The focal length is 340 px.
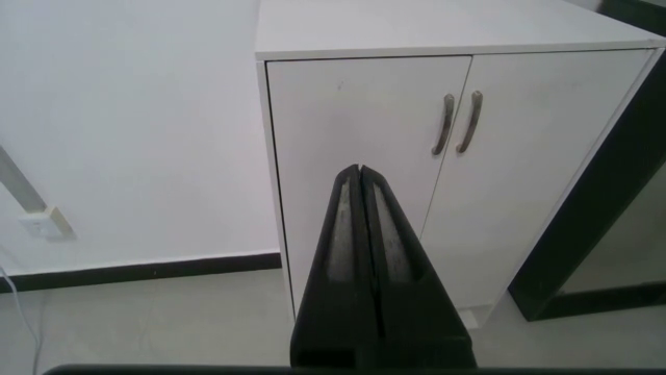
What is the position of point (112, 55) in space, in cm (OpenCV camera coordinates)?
(-33.8, -21.3, 52.2)

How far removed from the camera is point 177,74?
552 mm

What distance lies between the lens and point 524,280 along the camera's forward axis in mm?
808

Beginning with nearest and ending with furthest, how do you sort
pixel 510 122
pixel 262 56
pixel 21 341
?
1. pixel 262 56
2. pixel 510 122
3. pixel 21 341

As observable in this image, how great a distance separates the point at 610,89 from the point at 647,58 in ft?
0.138

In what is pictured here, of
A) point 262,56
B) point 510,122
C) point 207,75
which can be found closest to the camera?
point 262,56

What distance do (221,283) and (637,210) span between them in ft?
2.914

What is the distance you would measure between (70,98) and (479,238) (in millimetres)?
713

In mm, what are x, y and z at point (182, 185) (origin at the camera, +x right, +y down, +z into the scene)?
(-308, -15, 702)

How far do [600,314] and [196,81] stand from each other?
108.2 cm

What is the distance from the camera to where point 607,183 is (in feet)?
1.887

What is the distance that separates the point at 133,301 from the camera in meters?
0.840

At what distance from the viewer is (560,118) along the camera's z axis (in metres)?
0.414

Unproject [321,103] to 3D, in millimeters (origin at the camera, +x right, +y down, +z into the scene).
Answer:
(-11, -91, 348)

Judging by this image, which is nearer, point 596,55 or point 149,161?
point 596,55

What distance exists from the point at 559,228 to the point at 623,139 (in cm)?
21.8

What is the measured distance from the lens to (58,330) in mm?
790

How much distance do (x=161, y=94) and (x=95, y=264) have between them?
1.680 feet

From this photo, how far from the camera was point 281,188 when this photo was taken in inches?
16.29

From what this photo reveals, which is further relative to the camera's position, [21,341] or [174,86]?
[21,341]

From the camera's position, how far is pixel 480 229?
1.775 ft

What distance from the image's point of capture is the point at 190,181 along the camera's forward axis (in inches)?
27.43
